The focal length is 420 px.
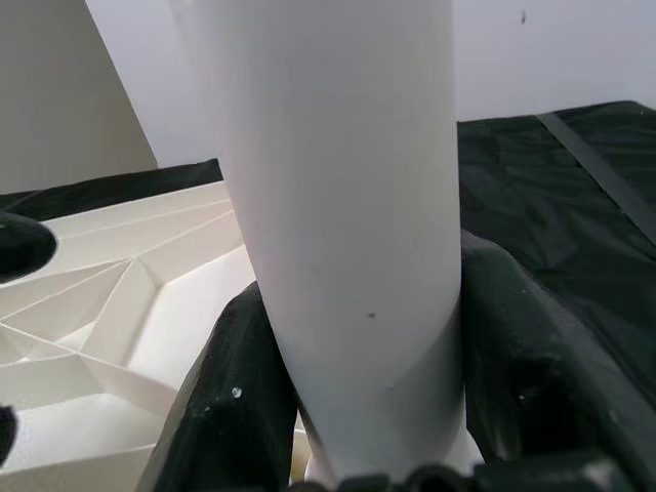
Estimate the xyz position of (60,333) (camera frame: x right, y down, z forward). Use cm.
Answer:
(-17.6, 6.1, 27.1)

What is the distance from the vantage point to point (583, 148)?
17.38 inches

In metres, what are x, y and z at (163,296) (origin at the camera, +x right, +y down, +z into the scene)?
(-0.121, 0.041, 0.303)

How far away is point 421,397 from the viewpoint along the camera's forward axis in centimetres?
6.9

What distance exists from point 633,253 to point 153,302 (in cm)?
33.5

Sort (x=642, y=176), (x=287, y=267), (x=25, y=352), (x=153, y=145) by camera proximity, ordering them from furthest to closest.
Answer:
(x=153, y=145), (x=642, y=176), (x=25, y=352), (x=287, y=267)

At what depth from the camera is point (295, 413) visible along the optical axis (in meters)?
0.077

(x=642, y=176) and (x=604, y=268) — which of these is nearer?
(x=604, y=268)

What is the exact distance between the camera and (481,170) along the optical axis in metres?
0.420

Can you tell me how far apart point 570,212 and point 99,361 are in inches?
13.77

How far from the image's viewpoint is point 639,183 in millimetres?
373

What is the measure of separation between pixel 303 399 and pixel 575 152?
0.466 metres

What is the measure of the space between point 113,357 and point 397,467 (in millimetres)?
224

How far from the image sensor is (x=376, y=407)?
6.8 cm

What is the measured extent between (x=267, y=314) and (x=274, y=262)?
13 mm

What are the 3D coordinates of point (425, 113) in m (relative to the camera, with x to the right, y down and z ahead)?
(0.013, -0.017, 0.056)

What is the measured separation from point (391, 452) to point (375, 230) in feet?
0.139

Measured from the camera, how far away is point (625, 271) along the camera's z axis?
263 millimetres

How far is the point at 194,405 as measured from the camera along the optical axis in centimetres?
5.9

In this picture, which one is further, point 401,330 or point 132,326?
point 132,326

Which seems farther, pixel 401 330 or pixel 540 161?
pixel 540 161

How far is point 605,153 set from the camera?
428mm

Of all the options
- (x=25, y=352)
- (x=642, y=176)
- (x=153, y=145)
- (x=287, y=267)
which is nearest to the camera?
(x=287, y=267)
